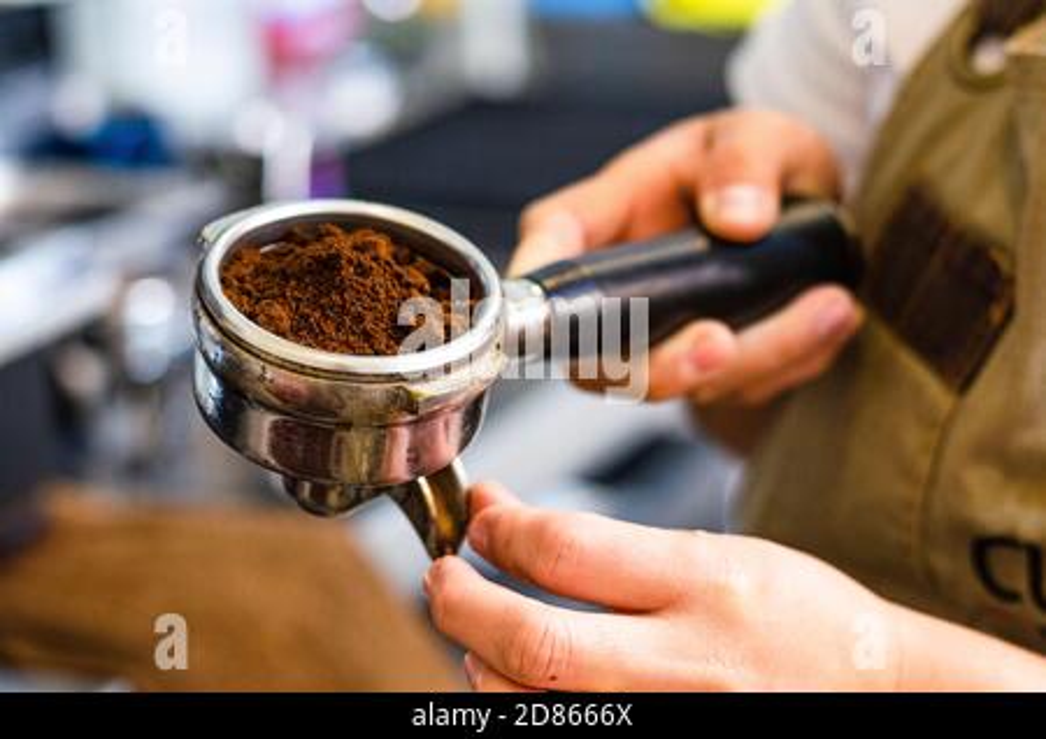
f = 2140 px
Width-wise, the black portafilter handle at 705,275 comes in at 0.027 metres.
The depth at the black portafilter handle at 705,275 is 0.643 metres.
